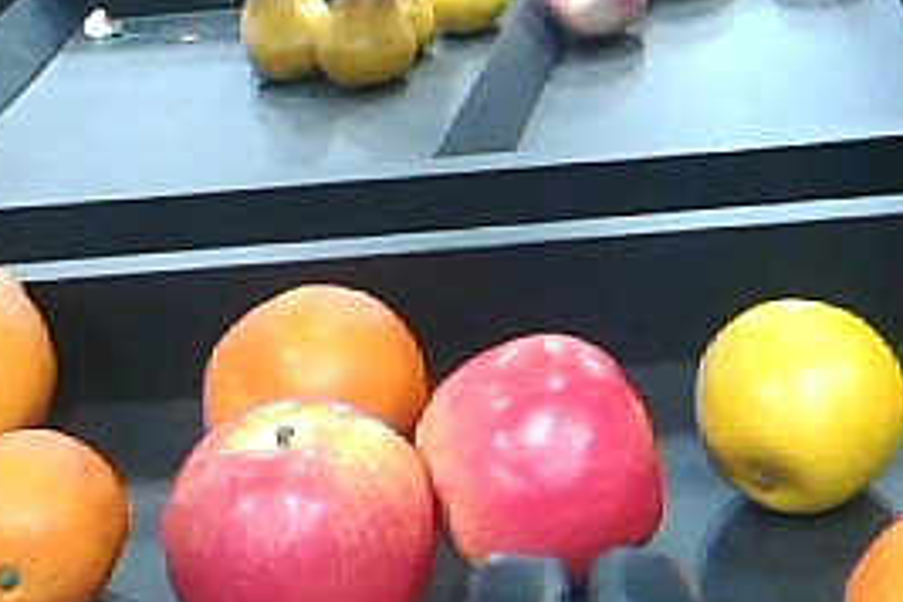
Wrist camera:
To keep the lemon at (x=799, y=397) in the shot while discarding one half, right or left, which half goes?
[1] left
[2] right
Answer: [1]
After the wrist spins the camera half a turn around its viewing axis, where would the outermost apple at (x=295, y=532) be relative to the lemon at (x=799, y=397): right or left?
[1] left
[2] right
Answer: [2]
